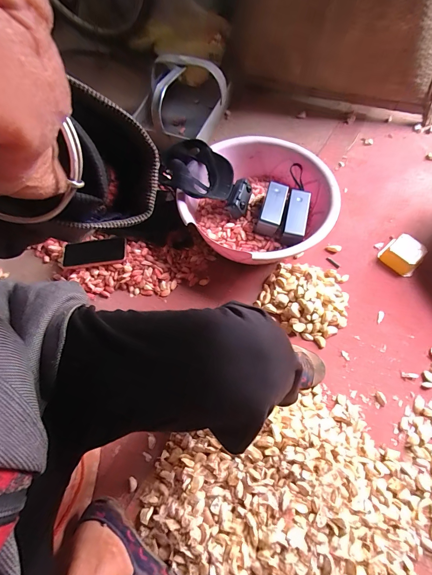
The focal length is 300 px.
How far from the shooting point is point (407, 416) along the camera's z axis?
608mm

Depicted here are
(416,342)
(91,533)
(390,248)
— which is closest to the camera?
(91,533)

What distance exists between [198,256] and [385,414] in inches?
21.46

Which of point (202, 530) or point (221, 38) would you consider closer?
point (202, 530)

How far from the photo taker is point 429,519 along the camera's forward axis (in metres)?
0.525

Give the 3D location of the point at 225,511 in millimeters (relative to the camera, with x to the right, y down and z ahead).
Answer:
(16, 383, 513)

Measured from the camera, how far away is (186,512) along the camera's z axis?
0.508 m

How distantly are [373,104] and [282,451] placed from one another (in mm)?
1129

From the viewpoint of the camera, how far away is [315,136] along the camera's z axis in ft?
3.276

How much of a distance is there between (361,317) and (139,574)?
0.639m

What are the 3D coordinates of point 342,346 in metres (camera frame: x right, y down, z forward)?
(0.284, 0.134, 0.678)

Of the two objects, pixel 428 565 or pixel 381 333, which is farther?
pixel 381 333

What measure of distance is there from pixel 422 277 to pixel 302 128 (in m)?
0.615

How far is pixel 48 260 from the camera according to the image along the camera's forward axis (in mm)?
820

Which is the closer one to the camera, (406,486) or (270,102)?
(406,486)

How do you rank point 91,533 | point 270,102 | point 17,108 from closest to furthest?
point 17,108 < point 91,533 < point 270,102

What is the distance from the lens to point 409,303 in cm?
72.8

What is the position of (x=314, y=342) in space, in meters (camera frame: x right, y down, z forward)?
(0.222, 0.125, 0.680)

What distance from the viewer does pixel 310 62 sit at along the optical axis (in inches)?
38.48

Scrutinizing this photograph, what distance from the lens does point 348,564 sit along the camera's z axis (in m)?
0.481

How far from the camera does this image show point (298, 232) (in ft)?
2.316

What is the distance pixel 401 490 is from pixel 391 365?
0.763 feet

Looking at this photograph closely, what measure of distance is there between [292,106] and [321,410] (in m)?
1.034
